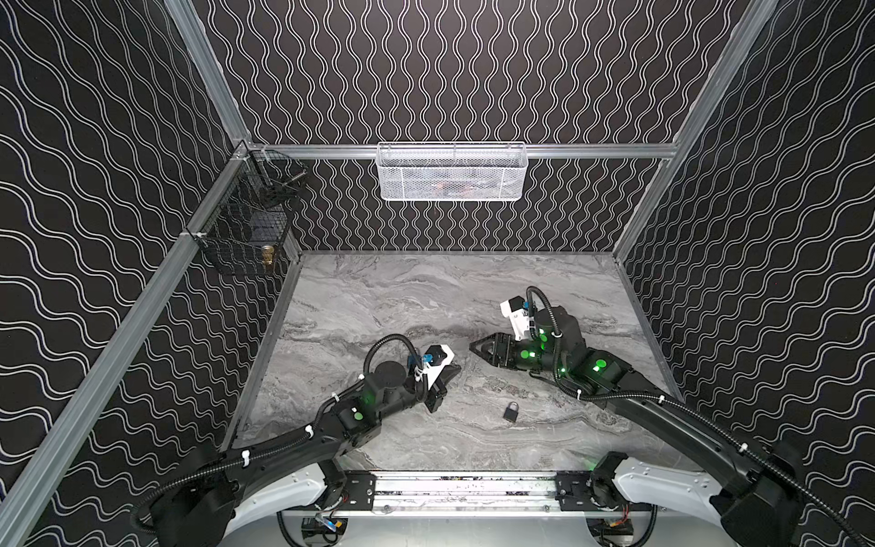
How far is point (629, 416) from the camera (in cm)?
51.3
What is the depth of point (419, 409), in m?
0.874
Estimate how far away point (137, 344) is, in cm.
57.2
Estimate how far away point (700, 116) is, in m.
0.856
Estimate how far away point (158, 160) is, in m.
0.656
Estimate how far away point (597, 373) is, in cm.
54.1
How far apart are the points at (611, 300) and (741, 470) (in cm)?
73.2
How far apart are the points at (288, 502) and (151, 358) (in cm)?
37.1
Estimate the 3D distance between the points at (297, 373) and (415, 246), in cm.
58.4
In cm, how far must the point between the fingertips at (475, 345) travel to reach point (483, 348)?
2.5
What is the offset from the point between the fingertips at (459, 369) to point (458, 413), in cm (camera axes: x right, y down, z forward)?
0.4, 14.0, 11.7
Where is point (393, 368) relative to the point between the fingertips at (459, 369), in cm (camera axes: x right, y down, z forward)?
-12.7, -3.6, -14.4
